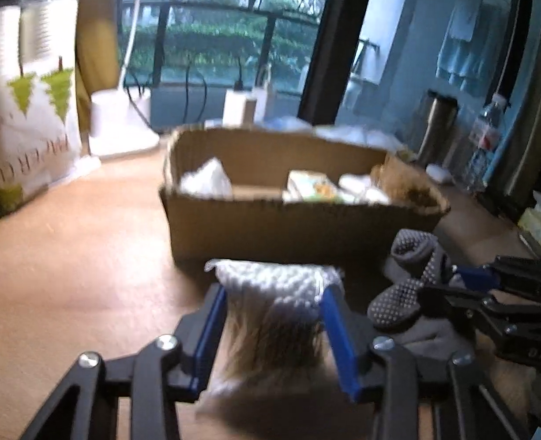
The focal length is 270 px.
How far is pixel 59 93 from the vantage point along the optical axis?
19.2cm

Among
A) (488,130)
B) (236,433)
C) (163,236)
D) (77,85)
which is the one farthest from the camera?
(488,130)

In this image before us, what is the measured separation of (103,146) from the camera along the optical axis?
0.306 m

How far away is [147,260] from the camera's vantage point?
0.645 ft

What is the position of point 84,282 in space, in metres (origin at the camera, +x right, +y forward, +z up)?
(-0.139, 0.163, -0.046)

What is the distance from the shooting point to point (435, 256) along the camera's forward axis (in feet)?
0.509

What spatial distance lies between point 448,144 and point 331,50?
0.329 meters

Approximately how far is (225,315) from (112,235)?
0.156 metres

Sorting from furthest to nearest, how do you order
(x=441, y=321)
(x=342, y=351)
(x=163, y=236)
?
(x=163, y=236), (x=441, y=321), (x=342, y=351)

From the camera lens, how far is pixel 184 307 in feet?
0.567

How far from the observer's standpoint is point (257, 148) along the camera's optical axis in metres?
0.285

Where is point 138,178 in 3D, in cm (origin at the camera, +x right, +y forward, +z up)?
(-15.3, 28.5, 4.9)

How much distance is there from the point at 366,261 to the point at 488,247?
0.254m

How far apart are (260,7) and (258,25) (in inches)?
1.68

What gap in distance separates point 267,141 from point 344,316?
228 millimetres

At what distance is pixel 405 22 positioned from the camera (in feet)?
5.210

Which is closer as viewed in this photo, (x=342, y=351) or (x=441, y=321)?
(x=342, y=351)

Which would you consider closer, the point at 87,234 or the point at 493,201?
the point at 87,234

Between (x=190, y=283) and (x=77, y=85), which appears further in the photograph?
(x=77, y=85)

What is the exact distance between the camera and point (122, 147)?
0.314m

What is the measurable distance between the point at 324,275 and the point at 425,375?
0.240 ft

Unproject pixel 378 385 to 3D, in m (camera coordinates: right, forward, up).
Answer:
(0.031, 0.063, -0.047)

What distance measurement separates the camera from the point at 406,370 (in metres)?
0.062
